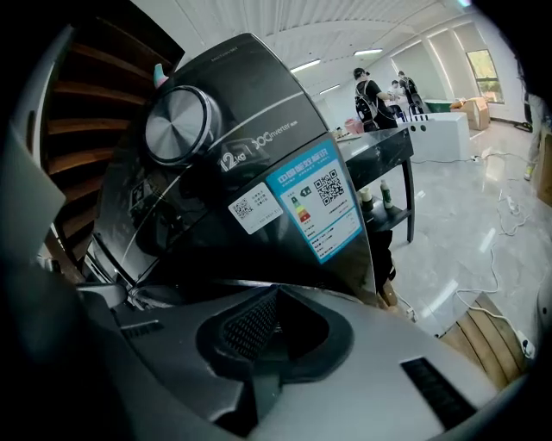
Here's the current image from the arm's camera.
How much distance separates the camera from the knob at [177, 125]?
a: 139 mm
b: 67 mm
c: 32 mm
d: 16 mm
b
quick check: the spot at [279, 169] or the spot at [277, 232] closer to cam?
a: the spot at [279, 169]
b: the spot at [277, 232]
a
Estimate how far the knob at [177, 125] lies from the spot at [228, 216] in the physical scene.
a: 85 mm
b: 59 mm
a
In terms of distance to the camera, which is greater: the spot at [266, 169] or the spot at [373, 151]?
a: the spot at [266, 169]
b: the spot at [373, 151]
b
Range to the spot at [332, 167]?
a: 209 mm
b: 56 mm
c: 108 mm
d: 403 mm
c
